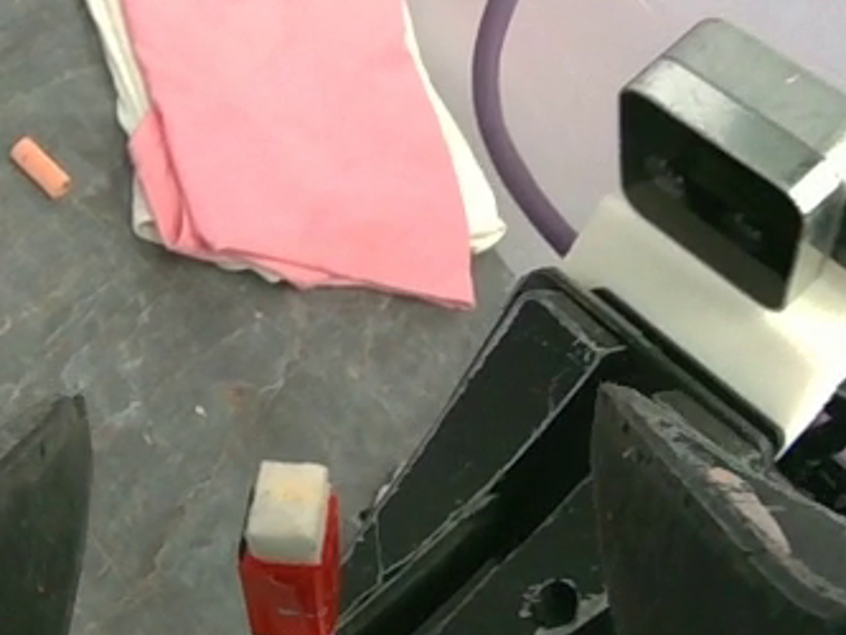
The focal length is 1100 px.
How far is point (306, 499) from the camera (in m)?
0.142
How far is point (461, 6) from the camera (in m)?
0.735
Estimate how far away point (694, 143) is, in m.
0.192
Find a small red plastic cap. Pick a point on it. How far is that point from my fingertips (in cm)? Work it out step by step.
Where the fingertips would meet: pixel (340, 417), depth ~ 14.9 cm
Small red plastic cap: pixel (288, 593), depth ~ 14.8 cm
Forward = object depth - fingertip depth = 14.8 - 14.9 = -0.1 cm
Right of the fingertips ~ -0.7 cm
Down from the fingertips ~ 2.4 cm
Distance = sqrt(forward**2 + right**2 + down**2) = sqrt((-0.1)**2 + (-0.7)**2 + 2.4**2) = 2.5 cm
